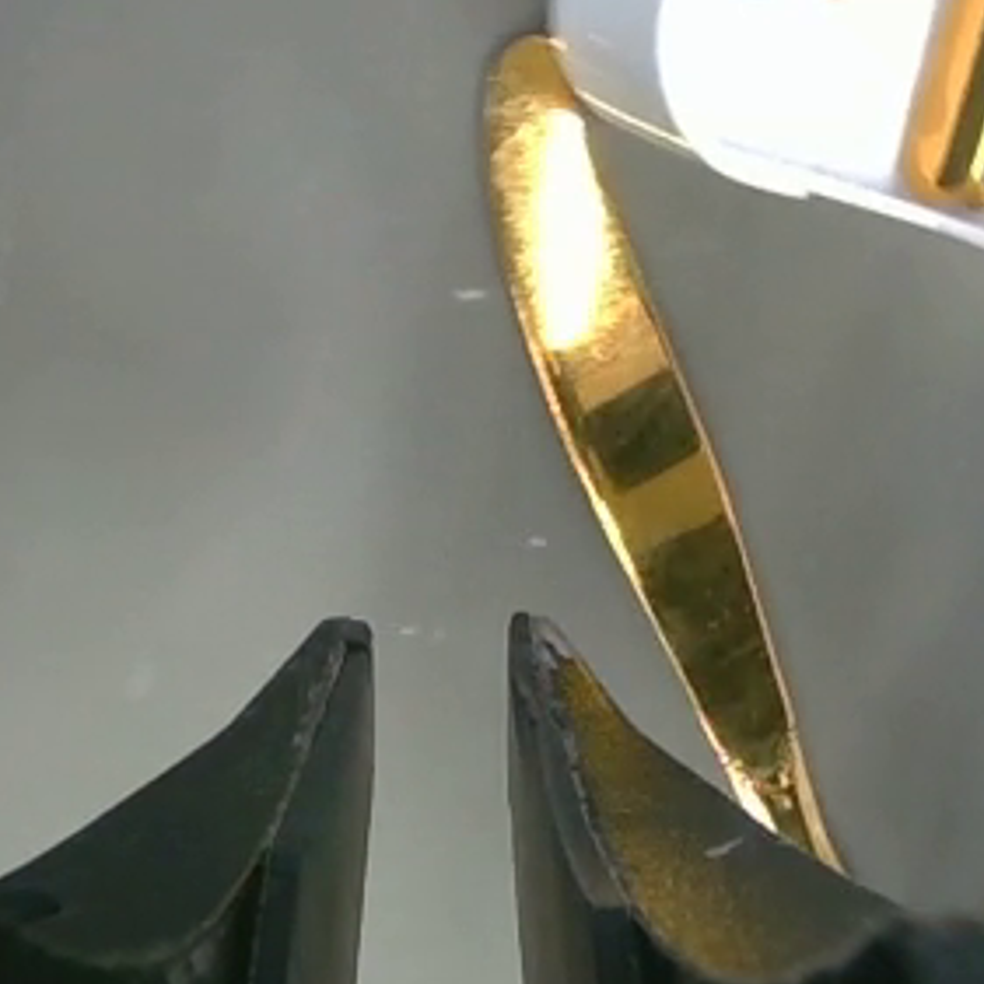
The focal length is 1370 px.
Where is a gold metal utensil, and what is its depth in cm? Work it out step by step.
Position in the image: (611, 383)
Edges: (587, 486), (705, 441)
Apparent span = √((705 - 587)² + (486 - 441)²) = 126 px
True span ≈ 1.9 cm
Depth = focal length · true span / apparent span = 1370 · 1.9 / 126 = 20.7 cm
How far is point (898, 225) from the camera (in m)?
0.201
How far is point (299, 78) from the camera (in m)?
0.173
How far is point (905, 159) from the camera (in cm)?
19.3
